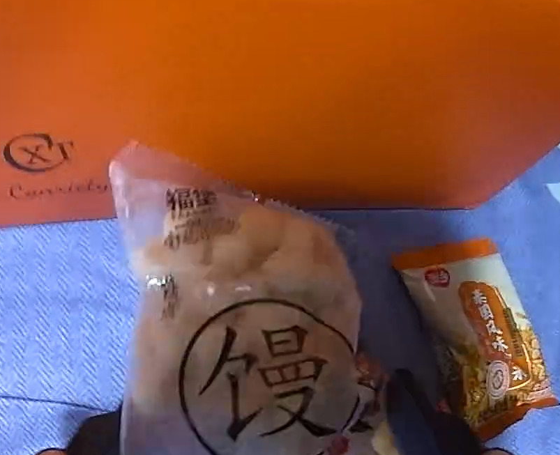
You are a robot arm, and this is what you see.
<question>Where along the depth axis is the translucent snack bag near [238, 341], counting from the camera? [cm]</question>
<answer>About 8.9 centimetres.</answer>
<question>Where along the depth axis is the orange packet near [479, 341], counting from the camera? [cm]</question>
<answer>About 14.3 centimetres.</answer>
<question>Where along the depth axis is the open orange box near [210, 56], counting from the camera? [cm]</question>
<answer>About 8.3 centimetres.</answer>
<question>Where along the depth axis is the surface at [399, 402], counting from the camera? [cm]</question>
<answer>About 9.8 centimetres.</answer>
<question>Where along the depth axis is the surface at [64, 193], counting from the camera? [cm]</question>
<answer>About 12.4 centimetres.</answer>
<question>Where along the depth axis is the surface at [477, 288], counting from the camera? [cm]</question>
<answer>About 15.8 centimetres.</answer>
